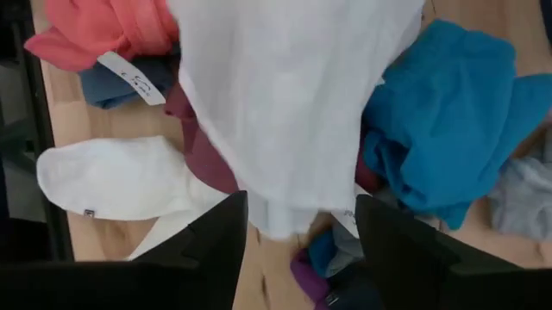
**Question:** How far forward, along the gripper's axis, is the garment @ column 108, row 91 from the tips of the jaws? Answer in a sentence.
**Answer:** Projected onto the approach axis, the distance from the fingertips to the garment @ column 108, row 91 comes to 14.1 centimeters.

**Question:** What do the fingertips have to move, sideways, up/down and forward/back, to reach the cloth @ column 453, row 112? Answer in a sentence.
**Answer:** Measured from the fingertips in the gripper frame, the cloth @ column 453, row 112 lies 11.8 centimeters right, 1.5 centimeters up and 10.6 centimeters forward.

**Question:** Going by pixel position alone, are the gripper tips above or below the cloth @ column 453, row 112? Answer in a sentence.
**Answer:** The gripper tips appear below the cloth @ column 453, row 112 in the 2D image.

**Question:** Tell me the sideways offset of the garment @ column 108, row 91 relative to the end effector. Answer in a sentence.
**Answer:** The lateral shift required before the jaws line up with the garment @ column 108, row 91 is 15.3 centimeters left.

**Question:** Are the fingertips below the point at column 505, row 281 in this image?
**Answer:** No.

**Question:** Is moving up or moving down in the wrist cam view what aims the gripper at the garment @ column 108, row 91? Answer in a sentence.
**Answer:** To face the garment @ column 108, row 91 head-on, the arm should shift in its camera frame up.

